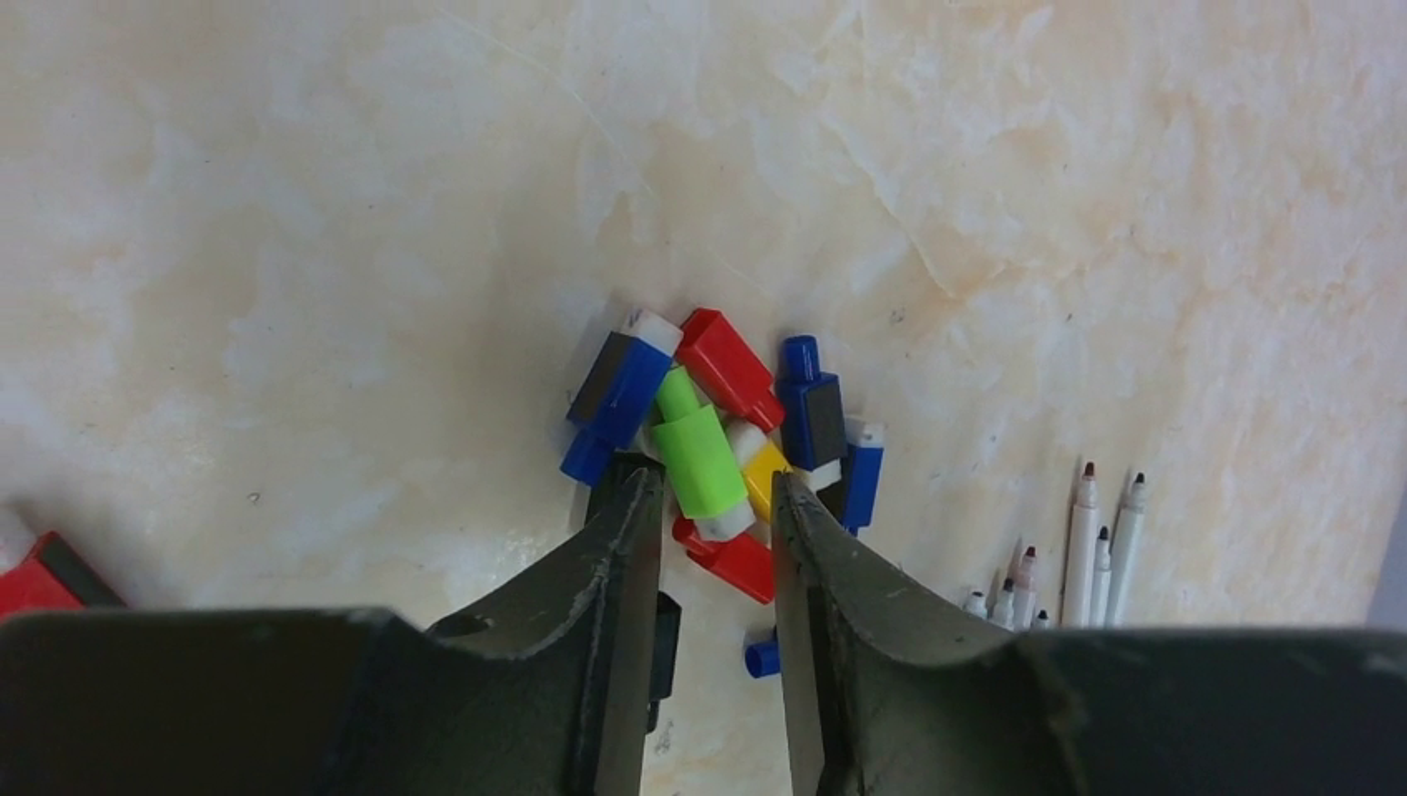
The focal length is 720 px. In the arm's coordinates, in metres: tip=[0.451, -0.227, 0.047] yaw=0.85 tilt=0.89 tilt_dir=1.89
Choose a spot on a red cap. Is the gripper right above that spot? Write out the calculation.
Red cap: at (715, 355)
Going straight down, the gripper lands at: (675, 474)
Offset right in the image ~ 0.010 m
Offset up in the image ~ 0.026 m
Image right, in the arm's axes = (cos(yaw), sin(yaw)) = (cos(0.85), sin(0.85)) = (0.660, 0.751)
Image up, in the arm's axes = (-sin(yaw), cos(yaw)) = (-0.751, 0.660)
Move = offset right * image right + offset up * image up = 0.010 * (0.660, 0.751) + 0.026 * (-0.751, 0.660) = (-0.013, 0.025) m
New position = tip + move = (0.451, -0.227) + (-0.013, 0.025) = (0.438, -0.202) m
Length of the move = sqrt((-0.013)**2 + 0.025**2) = 0.028 m
Lined up (within 0.02 m)? 0.028 >= 0.02, so no
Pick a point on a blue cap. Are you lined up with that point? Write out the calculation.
Blue cap: at (798, 347)
Going straight down, the gripper lands at: (675, 474)
Offset right in the image ~ 0.037 m
Offset up in the image ~ 0.027 m
Image right, in the arm's axes = (cos(yaw), sin(yaw)) = (cos(0.85), sin(0.85)) = (0.660, 0.751)
Image up, in the arm's axes = (-sin(yaw), cos(yaw)) = (-0.751, 0.660)
Move = offset right * image right + offset up * image up = 0.037 * (0.660, 0.751) + 0.027 * (-0.751, 0.660) = (0.004, 0.046) m
New position = tip + move = (0.451, -0.227) + (0.004, 0.046) = (0.455, -0.181) m
Length of the move = sqrt(0.004**2 + 0.046**2) = 0.046 m
Lined up (within 0.02 m)? 0.046 >= 0.02, so no
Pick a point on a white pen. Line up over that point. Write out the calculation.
White pen: at (1135, 501)
Going straight down, the gripper lands at: (675, 474)
Offset right in the image ~ 0.223 m
Offset up in the image ~ -0.043 m
Image right, in the arm's axes = (cos(yaw), sin(yaw)) = (cos(0.85), sin(0.85)) = (0.660, 0.751)
Image up, in the arm's axes = (-sin(yaw), cos(yaw)) = (-0.751, 0.660)
Move = offset right * image right + offset up * image up = 0.223 * (0.660, 0.751) + (-0.043) * (-0.751, 0.660) = (0.179, 0.139) m
New position = tip + move = (0.451, -0.227) + (0.179, 0.139) = (0.630, -0.088) m
Length of the move = sqrt(0.179**2 + 0.139**2) = 0.227 m
Lined up already (within 0.02 m)? 0.227 >= 0.02, so no
